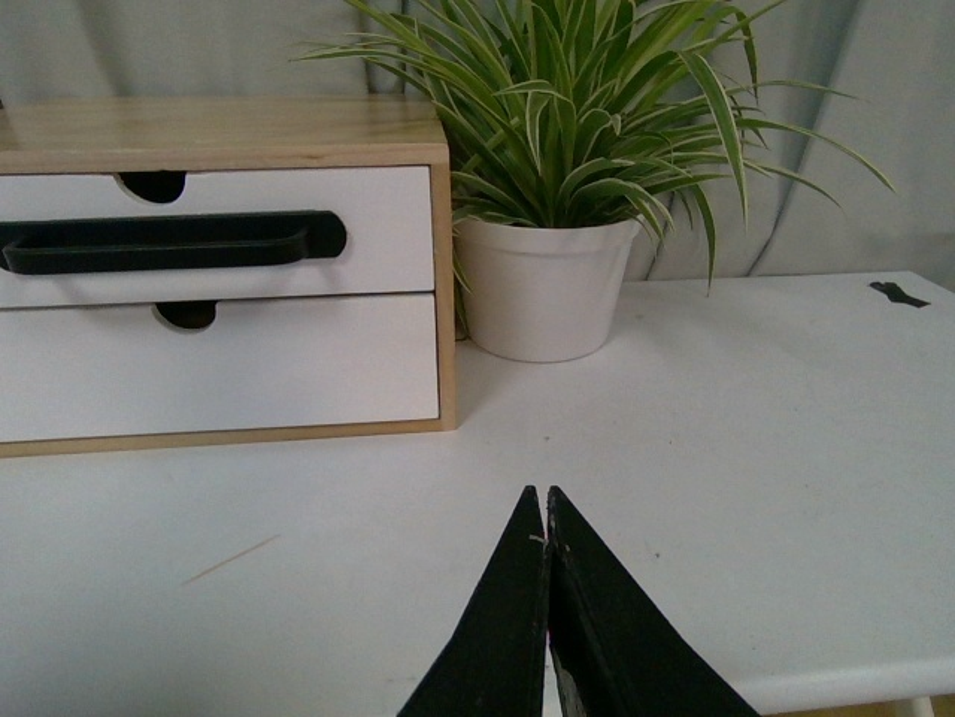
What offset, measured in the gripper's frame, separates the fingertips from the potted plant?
right 0.069 m / up 0.016 m / forward 0.376 m
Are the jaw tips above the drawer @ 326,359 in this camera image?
no
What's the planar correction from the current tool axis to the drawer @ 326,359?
left 0.114 m / down 0.133 m
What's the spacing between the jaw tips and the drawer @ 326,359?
0.333 m
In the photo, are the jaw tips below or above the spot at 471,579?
above
